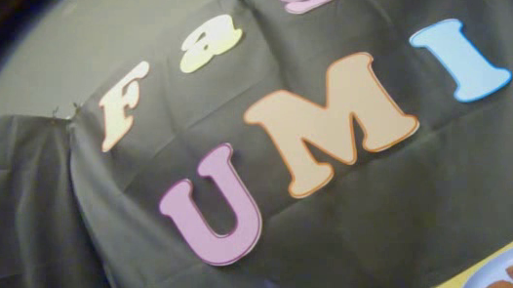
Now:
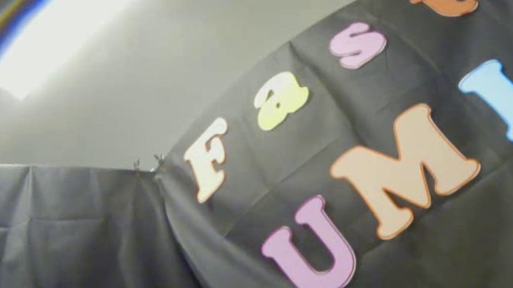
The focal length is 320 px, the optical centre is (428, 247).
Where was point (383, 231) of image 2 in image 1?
[296, 189]
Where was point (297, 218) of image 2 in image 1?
[201, 169]
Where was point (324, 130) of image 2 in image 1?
[248, 73]
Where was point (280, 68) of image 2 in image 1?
[220, 11]
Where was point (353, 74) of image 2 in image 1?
[296, 19]
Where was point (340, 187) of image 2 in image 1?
[253, 135]
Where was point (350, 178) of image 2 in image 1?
[265, 124]
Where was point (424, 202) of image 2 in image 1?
[348, 158]
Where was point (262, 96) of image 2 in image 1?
[193, 38]
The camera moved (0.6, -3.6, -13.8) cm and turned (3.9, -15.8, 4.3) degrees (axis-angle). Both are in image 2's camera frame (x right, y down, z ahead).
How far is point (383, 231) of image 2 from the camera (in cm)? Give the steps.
In image 1: (296, 189)
Lens distortion: too large to triangulate
Estimated depth ≈ 96.0 cm
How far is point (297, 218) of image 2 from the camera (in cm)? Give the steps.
In image 1: (201, 169)
Lens distortion: too large to triangulate
Estimated depth ≈ 101.0 cm
